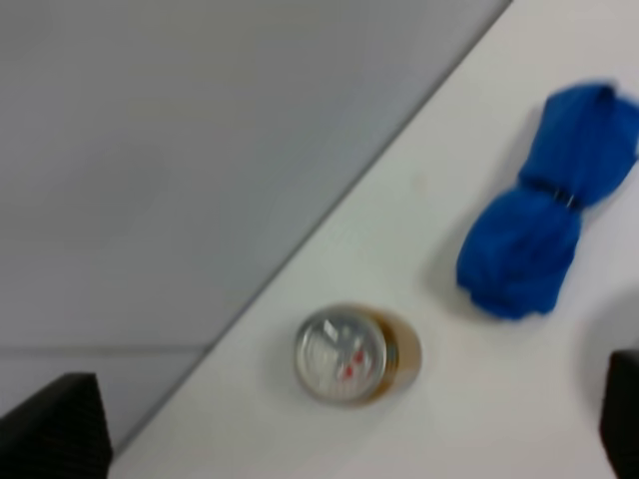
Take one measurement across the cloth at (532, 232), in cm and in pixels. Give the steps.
Physical size ≈ 15.1 cm
Endpoints: (488, 311), (613, 88)
Size in the image = √((613 - 488)² + (311 - 88)²) = 256 px
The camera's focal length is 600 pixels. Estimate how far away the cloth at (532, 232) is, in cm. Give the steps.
Distance from the camera = focal length · physical size / size in the image = 600 · 15.1 / 256 = 35.4 cm
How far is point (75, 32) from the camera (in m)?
0.221
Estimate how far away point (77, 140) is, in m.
0.251
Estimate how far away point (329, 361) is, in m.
0.374
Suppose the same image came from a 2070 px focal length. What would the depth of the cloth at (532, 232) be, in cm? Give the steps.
Distance from the camera = focal length · physical size / size in the image = 2070 · 15.1 / 256 = 122.1 cm
